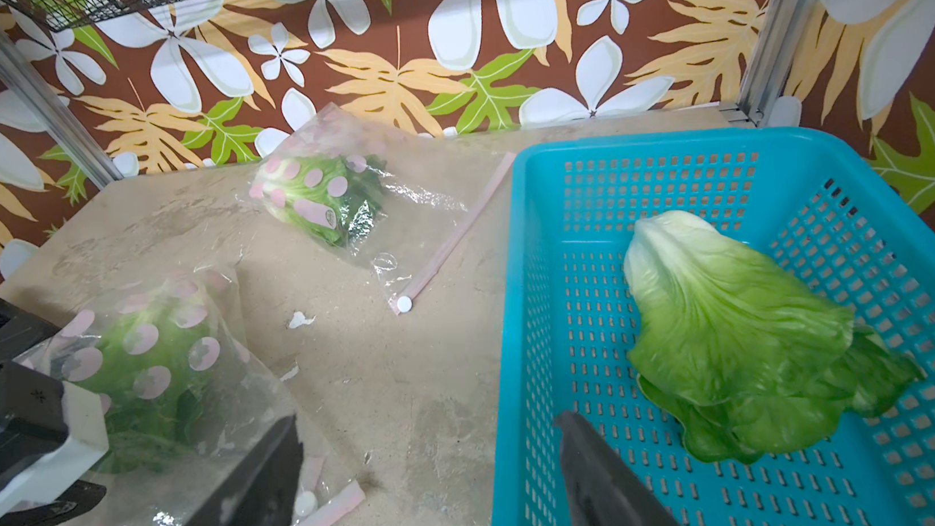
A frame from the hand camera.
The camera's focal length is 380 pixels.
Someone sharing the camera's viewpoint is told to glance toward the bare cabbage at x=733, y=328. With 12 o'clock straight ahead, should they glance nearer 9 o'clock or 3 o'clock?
3 o'clock.
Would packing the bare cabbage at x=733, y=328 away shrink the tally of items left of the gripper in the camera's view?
No.
